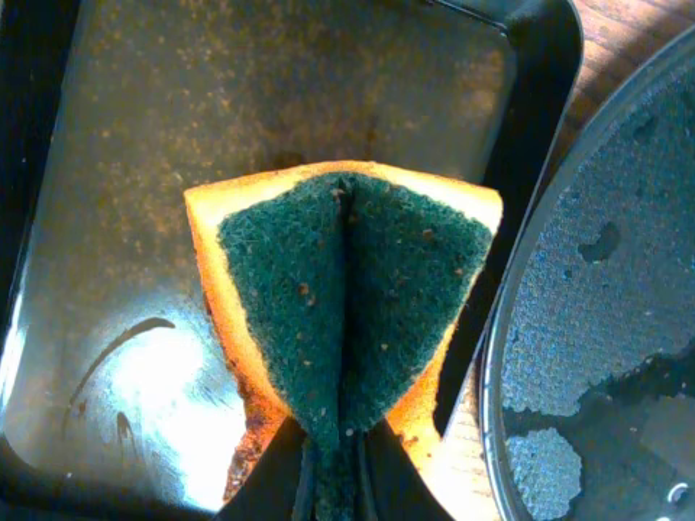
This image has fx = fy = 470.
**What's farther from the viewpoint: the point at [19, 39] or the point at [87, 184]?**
point at [87, 184]

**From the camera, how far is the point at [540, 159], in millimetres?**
184

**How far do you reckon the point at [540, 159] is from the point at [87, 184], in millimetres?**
179

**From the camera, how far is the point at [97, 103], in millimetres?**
180

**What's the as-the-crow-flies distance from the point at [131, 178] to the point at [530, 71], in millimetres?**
171

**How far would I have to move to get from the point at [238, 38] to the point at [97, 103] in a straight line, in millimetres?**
61

